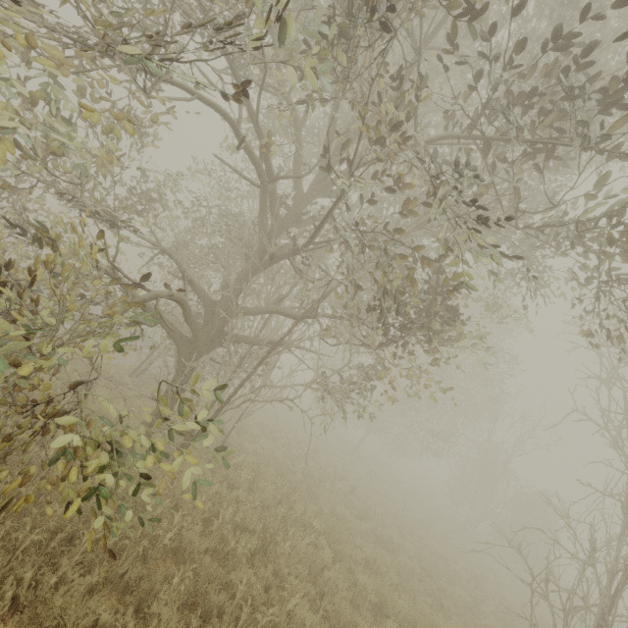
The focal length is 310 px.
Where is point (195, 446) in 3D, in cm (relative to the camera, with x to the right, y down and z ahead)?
(-118, 133, 313)

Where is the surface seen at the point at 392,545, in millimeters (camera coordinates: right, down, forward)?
(2649, 7750, 10531)

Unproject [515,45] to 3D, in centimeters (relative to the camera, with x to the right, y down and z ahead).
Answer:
(233, -310, 362)

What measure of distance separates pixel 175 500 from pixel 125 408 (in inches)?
137

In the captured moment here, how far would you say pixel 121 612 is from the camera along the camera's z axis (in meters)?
3.82

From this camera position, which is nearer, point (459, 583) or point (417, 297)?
point (417, 297)

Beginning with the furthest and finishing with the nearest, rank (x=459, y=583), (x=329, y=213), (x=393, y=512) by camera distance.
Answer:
(x=393, y=512) > (x=459, y=583) > (x=329, y=213)

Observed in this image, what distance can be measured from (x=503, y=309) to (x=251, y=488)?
822 cm

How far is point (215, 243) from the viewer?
34.9 feet

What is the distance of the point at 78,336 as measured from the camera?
11.8ft

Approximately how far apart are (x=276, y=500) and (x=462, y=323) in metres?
7.64

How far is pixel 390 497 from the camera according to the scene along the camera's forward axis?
58.8 ft

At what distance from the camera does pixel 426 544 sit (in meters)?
13.8

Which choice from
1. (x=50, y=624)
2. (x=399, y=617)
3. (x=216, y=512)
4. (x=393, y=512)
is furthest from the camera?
(x=393, y=512)

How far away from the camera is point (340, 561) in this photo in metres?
8.20

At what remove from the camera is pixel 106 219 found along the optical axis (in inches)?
203

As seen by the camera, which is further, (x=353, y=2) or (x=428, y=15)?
(x=428, y=15)

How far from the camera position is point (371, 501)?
14367 millimetres

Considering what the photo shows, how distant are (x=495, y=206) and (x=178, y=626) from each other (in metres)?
9.16

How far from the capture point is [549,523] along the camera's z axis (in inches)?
862

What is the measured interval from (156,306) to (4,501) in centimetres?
299

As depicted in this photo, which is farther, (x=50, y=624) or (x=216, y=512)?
(x=216, y=512)

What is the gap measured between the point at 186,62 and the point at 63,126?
65.1 inches
